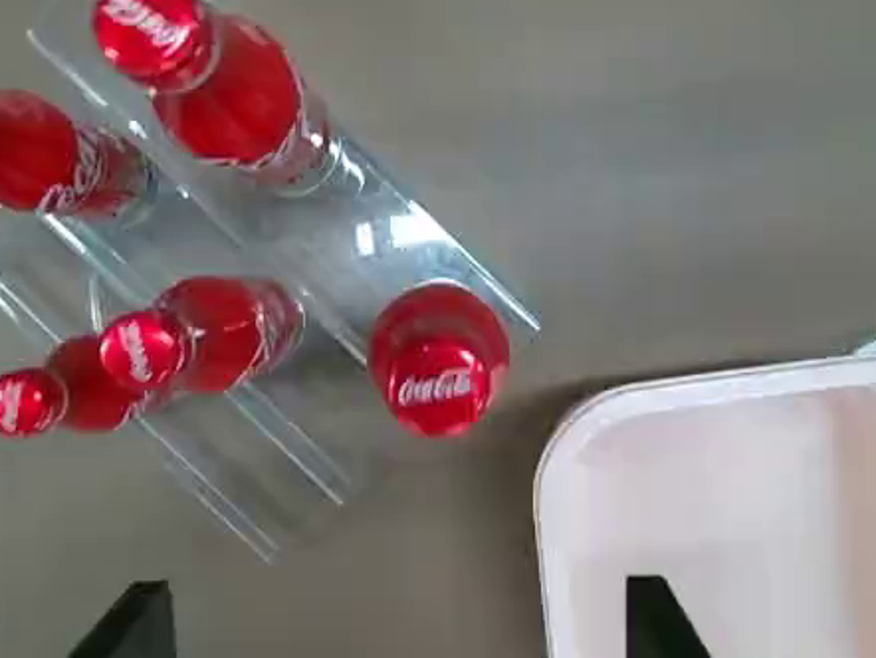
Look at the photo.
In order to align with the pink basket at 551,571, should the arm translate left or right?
right
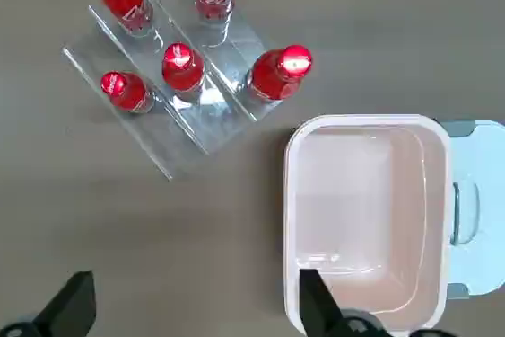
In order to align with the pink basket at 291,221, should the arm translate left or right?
right
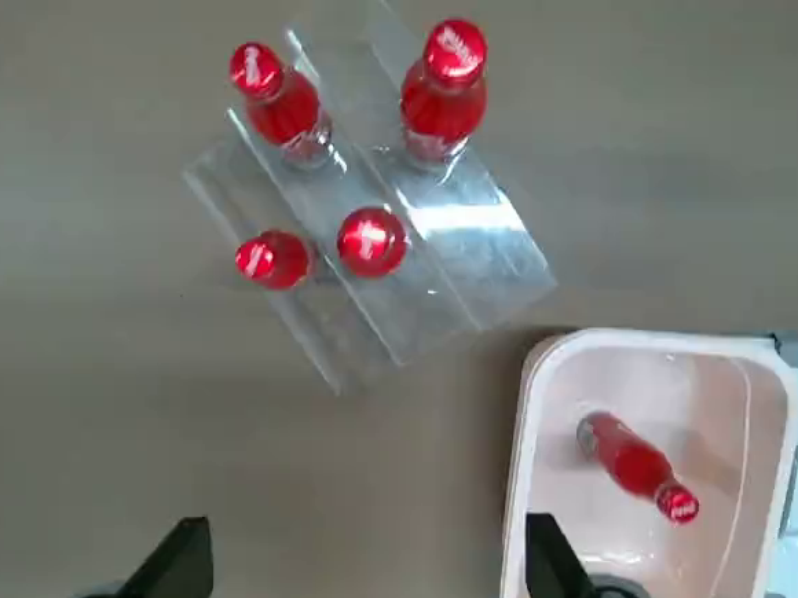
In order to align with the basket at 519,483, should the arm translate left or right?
right
